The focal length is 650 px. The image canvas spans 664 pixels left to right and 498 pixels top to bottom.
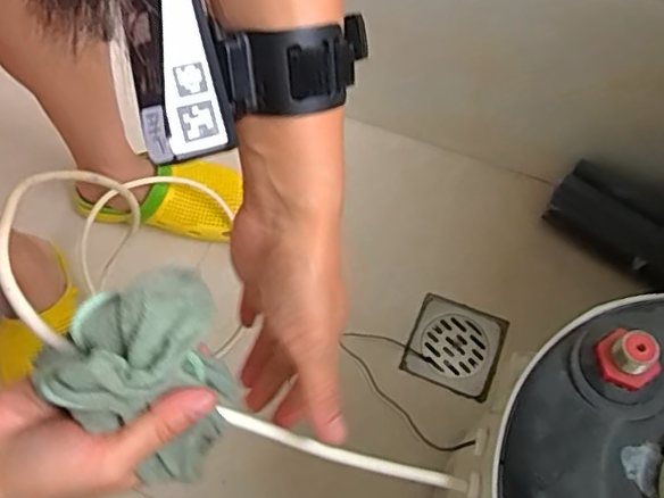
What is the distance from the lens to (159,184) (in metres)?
0.78

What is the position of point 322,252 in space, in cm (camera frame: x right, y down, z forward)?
(-0.4, 0.2, 29.7)

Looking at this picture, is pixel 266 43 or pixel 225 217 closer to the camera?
pixel 266 43

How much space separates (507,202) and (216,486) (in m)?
0.50

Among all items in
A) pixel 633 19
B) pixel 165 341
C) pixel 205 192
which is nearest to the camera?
pixel 165 341

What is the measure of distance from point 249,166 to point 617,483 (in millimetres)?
249

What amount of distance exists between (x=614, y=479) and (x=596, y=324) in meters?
0.08

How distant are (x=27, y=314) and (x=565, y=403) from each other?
0.948 feet

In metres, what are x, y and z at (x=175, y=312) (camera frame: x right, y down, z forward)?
(-0.072, 0.029, 0.299)

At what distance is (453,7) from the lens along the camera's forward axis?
663 millimetres

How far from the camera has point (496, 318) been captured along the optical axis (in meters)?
0.78

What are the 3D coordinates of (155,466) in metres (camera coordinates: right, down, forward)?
(-0.086, 0.105, 0.316)

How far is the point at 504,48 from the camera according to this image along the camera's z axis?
69.7cm

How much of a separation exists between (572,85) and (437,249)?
9.95 inches

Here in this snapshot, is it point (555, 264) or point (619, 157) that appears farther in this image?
point (555, 264)

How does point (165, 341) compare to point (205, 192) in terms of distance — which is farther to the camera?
point (205, 192)

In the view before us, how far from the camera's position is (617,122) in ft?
2.32

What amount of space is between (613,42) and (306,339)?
511 mm

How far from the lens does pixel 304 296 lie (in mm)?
296

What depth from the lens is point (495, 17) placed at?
66.7cm

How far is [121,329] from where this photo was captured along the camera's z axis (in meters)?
0.29

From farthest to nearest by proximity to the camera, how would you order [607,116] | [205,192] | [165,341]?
[205,192], [607,116], [165,341]

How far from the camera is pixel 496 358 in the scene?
0.75 metres
